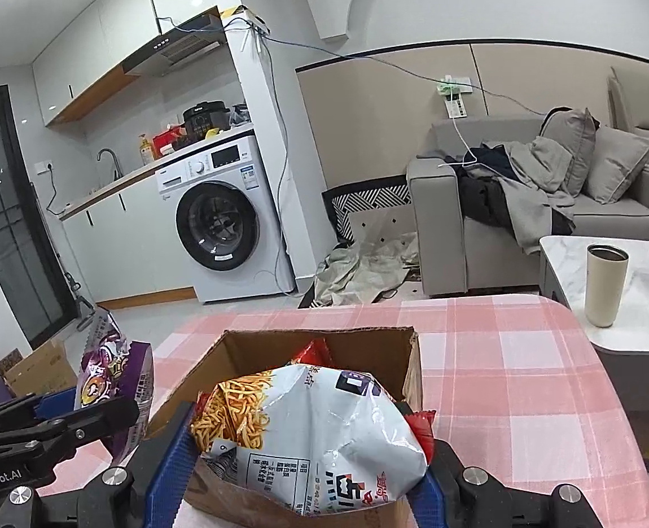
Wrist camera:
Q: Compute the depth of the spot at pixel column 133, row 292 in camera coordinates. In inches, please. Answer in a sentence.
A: The camera sees the spot at pixel column 133, row 292 at a depth of 101.4in.
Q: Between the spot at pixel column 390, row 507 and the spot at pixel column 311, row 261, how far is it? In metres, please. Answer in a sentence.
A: The estimated distance from the spot at pixel column 390, row 507 to the spot at pixel column 311, row 261 is 1.946m.
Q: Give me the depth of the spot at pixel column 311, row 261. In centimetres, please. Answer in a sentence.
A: From the viewpoint of this photo, the spot at pixel column 311, row 261 is 210.4cm away.
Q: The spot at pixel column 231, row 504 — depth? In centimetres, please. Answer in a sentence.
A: Along the camera's viewing axis, the spot at pixel column 231, row 504 is 23.5cm out.
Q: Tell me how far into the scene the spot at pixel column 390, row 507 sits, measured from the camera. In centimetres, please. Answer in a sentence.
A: The spot at pixel column 390, row 507 appears at a camera distance of 16.8cm.
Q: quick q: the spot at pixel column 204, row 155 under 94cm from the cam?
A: No.
